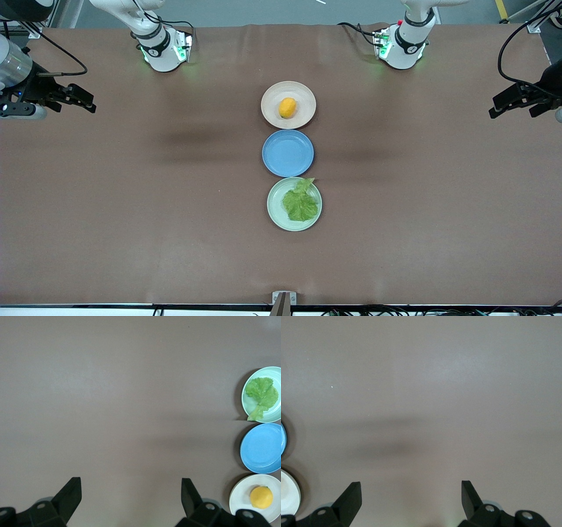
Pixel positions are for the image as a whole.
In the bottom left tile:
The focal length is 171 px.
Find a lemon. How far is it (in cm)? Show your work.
Pixel: (261, 496)
Endpoints: (261, 486), (261, 508)
Size in the image = 508 - 486 = 22 px
True size ≈ 8.3 cm
Depth = focal length · true size / size in the image = 171 · 8.3 / 22 = 64.5 cm
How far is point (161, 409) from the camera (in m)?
0.62
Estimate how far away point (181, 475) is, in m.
0.67
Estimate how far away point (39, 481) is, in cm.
65.3
